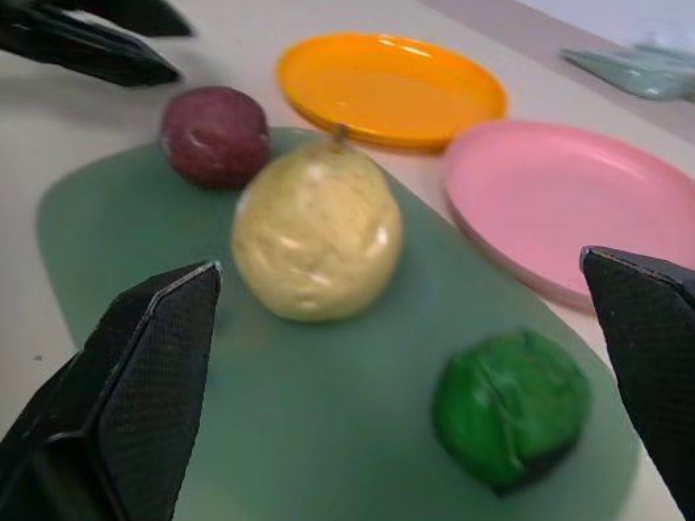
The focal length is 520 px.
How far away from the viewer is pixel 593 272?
0.098 metres

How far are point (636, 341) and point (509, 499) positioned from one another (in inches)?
5.38

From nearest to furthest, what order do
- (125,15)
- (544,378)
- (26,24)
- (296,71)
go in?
(544,378) → (26,24) → (125,15) → (296,71)

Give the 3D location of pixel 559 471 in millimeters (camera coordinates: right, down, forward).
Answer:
(84, 84, 207)

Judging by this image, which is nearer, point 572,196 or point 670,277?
point 670,277

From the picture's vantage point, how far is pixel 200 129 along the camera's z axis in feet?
0.909

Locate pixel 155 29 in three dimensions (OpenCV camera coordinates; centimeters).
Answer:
(-13.1, -15.8, 34.8)

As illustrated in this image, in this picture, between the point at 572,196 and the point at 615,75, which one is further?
the point at 615,75

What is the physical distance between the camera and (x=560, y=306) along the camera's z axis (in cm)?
28.0

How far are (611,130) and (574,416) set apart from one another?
14.84 inches

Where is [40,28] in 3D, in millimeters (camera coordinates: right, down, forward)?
(-164, -124, 271)

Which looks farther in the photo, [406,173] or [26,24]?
[406,173]

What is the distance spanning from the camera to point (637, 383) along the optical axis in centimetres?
8.4

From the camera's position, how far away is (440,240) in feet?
1.001

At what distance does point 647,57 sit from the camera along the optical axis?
0.580 meters

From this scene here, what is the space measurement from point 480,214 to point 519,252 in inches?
1.40

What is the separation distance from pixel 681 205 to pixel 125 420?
1.288 feet

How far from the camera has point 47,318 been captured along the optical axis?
228 mm

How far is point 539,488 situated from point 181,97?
0.257 metres

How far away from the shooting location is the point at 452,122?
0.416 m

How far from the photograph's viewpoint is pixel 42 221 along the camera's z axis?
27.0 cm

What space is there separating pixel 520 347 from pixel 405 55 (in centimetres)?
38.5

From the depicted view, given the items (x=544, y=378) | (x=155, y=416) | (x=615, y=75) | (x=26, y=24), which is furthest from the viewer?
(x=615, y=75)
